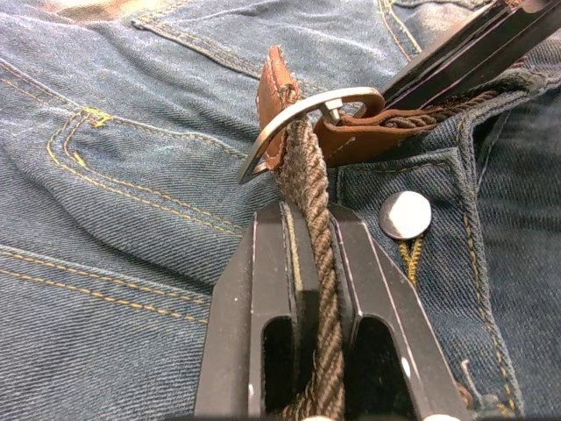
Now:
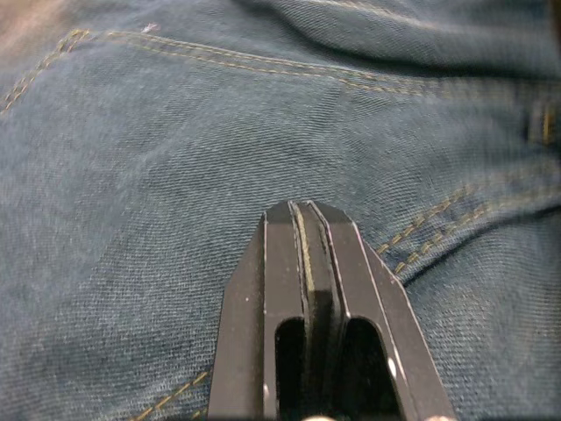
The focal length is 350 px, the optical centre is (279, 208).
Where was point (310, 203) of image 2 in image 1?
moved
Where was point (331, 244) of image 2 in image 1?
moved
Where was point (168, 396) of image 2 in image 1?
out of view
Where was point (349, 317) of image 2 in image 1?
on the gripper
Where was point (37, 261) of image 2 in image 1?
out of view
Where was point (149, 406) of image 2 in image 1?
out of view
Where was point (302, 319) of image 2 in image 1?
on the gripper
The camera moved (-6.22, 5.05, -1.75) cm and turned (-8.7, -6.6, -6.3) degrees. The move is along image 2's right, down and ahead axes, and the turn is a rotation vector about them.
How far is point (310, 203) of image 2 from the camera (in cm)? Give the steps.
In image 1: it moved, so can't triangulate
Estimated depth ≈ 8.2 cm
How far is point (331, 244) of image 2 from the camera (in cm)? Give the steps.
In image 1: it moved, so can't triangulate
Estimated depth ≈ 6.8 cm
